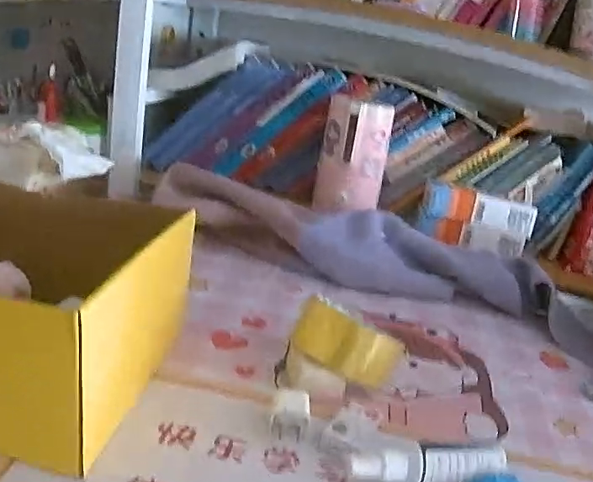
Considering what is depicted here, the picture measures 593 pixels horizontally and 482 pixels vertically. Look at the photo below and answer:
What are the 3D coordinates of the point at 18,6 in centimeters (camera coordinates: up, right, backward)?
(49.2, -52.4, -110.7)

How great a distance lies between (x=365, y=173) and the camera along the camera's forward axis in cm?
79.3

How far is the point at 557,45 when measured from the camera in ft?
2.560

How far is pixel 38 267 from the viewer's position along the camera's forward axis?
54.0cm

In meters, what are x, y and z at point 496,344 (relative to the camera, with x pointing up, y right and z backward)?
(-0.104, 0.219, -0.657)

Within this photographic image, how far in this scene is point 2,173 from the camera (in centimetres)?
68.6

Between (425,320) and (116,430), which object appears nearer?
(116,430)

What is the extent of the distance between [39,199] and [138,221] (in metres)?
0.096

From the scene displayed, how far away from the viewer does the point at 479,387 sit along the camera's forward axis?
561mm

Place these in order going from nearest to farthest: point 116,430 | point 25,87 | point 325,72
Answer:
1. point 116,430
2. point 325,72
3. point 25,87

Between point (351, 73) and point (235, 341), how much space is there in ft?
1.515

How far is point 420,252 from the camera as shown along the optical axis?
29.00 inches

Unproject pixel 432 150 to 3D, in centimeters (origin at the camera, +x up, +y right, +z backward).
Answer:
(12.7, 18.5, -84.3)

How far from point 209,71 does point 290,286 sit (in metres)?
0.327

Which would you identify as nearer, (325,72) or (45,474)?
(45,474)

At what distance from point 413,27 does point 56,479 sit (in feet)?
2.207

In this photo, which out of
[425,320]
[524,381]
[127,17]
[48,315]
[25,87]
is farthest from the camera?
[25,87]

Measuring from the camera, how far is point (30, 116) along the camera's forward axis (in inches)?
39.75

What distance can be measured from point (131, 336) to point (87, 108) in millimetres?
689

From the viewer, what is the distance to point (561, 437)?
0.501 metres

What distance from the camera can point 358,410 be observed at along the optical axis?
0.460m

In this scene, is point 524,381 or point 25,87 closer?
point 524,381

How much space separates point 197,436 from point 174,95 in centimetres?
60.5
